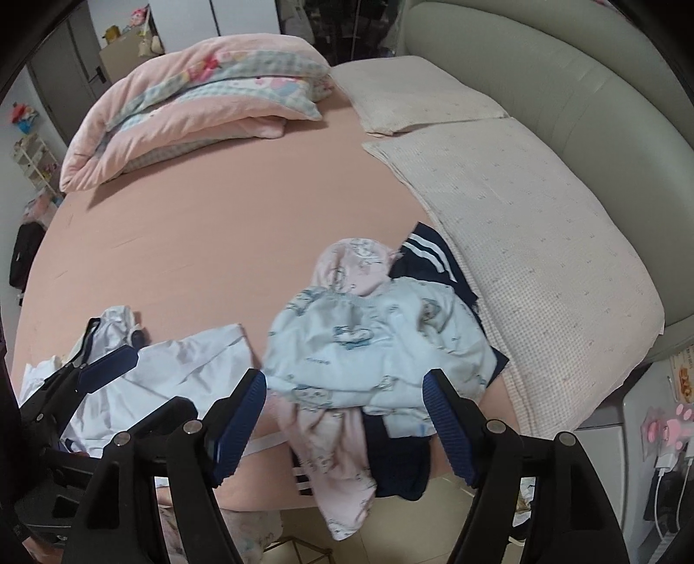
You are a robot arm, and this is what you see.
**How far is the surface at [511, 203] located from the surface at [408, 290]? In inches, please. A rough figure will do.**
14

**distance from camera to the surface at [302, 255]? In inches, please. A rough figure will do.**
18

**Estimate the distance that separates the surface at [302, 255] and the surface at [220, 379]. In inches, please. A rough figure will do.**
9

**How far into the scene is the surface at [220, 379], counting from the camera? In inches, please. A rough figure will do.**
14

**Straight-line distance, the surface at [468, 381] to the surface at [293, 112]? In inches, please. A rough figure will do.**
28

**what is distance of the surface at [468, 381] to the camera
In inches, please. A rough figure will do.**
8

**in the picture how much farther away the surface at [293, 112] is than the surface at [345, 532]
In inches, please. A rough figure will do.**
12

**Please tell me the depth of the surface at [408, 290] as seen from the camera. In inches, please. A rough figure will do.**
9

